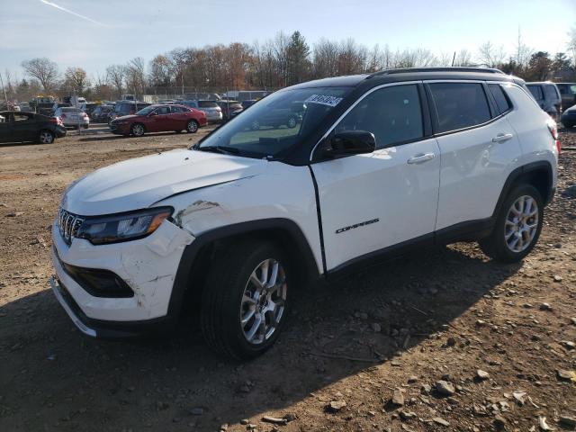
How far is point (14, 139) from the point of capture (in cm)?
1917

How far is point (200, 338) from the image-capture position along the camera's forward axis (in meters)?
3.40

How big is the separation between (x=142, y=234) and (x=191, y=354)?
1076 mm

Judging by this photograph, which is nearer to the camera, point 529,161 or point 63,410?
point 63,410

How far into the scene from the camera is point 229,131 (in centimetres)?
404

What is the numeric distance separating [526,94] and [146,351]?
170 inches

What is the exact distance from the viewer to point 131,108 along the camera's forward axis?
97.6ft

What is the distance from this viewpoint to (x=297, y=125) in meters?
3.47

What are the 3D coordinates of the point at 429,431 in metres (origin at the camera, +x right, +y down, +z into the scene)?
(0.75, 1.14, 2.44)

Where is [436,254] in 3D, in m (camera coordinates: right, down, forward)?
(1.58, 0.41, 4.93)

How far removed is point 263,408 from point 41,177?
31.2ft

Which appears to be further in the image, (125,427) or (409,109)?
(409,109)

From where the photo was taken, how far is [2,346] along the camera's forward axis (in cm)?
333

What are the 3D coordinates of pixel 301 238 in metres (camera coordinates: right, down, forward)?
(0.09, 0.15, 3.03)

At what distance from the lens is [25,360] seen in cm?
316

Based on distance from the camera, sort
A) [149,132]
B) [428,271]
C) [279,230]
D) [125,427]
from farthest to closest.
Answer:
[149,132] > [428,271] > [279,230] > [125,427]

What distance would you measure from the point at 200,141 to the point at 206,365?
6.61ft

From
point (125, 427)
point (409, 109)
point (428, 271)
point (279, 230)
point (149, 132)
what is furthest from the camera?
point (149, 132)

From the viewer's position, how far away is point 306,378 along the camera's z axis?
2.92 metres

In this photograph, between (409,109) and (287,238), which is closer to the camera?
(287,238)

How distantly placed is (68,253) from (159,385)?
3.24 ft

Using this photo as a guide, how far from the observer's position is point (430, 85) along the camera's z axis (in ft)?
12.9

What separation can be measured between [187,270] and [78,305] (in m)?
0.74
